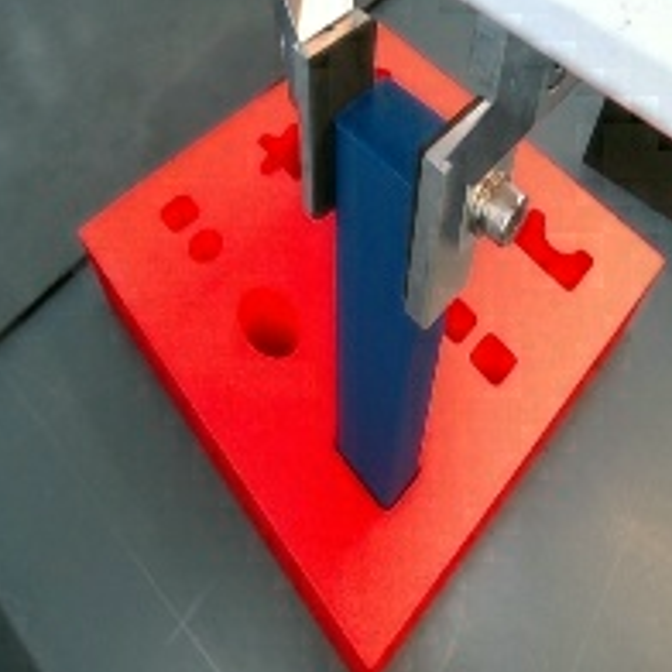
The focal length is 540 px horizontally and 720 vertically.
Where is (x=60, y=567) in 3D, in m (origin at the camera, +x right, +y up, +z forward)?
(-0.138, -0.087, 0.269)

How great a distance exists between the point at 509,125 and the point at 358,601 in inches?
6.28

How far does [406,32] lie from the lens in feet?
1.511

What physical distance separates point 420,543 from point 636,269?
17.0 centimetres

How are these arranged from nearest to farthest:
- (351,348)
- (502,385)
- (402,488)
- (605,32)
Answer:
(605,32) → (351,348) → (402,488) → (502,385)

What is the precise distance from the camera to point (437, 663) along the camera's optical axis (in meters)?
0.251

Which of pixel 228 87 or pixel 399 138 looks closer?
pixel 399 138

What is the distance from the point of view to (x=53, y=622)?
0.845 feet

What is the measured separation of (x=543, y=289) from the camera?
0.924ft

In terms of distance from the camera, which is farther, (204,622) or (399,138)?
(204,622)

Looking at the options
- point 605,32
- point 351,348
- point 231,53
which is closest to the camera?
point 605,32

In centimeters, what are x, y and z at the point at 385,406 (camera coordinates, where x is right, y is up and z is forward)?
(1.8, -1.9, 18.9)

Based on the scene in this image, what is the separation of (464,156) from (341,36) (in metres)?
0.044

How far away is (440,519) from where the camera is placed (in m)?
0.229

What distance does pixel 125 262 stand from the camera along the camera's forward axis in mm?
288

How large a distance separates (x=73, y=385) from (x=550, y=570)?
10.77 inches

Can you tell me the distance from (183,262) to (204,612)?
0.134 meters

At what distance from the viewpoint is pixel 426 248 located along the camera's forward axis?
0.391 ft

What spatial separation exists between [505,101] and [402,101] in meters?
0.049

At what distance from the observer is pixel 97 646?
0.830ft

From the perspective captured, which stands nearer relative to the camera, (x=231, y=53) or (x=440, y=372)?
(x=440, y=372)

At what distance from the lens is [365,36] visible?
0.136 metres

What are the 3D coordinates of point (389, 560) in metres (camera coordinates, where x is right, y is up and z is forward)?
(0.022, -0.070, 0.222)
